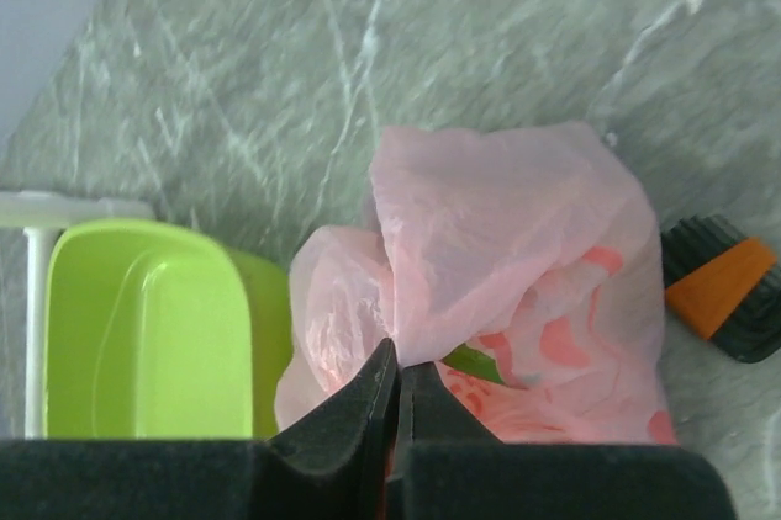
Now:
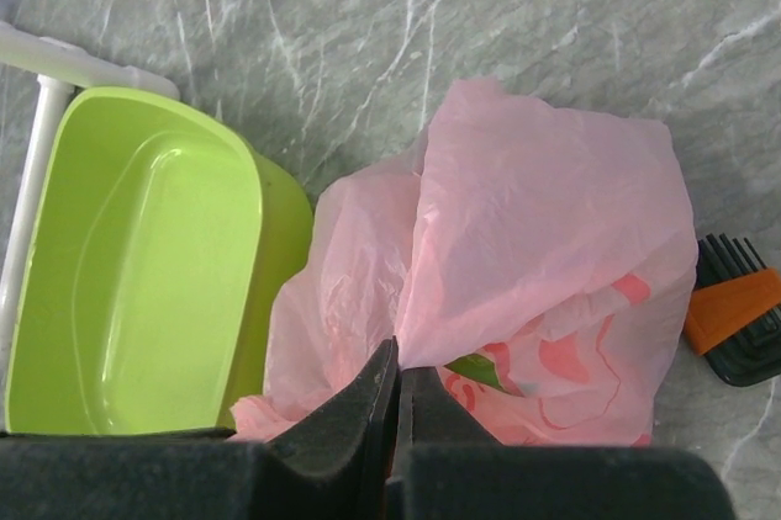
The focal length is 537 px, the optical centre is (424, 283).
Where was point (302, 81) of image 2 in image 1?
[264, 172]
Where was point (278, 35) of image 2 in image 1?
[232, 135]
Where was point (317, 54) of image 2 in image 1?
[272, 144]
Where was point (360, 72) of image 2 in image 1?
[315, 149]
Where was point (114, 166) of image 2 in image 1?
[107, 295]
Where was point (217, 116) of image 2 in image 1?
[193, 224]
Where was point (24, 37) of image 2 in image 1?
[5, 197]
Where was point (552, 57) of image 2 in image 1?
[486, 91]
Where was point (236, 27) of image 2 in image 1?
[193, 138]
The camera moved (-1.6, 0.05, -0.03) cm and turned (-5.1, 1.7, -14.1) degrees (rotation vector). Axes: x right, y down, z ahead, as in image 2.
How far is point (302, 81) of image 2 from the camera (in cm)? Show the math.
Same point in image 1: (264, 172)
Lens distortion: small
Without the rotation = (264, 172) rotated by (5.1, -1.7, 14.1) degrees = (281, 81)
Shift in x = 281 − 302 = -21 px
Pixels from centre = 281 − 424 = -143 px
Depth = (focal length × move right − pixels from centre × move ahead) ÷ shift = (537 × (-1.6) − (-143) × (-0.03)) ÷ (-21) = (-859.2 − 4.29) ÷ (-21) = -863.49 ÷ (-21) = 41.1 cm
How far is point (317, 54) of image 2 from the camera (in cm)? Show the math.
Same point in image 1: (272, 144)
Lens distortion: small
Without the rotation = (272, 144) rotated by (5.1, -1.7, 14.1) degrees = (296, 54)
Shift in x = 296 − 317 = -21 px
Pixels from centre = 296 − 424 = -128 px
Depth = (focal length × move right − pixels from centre × move ahead) ÷ shift = (537 × (-1.6) − (-128) × (-0.03)) ÷ (-21) = (-859.2 − 3.84) ÷ (-21) = -863.04 ÷ (-21) = 41.1 cm
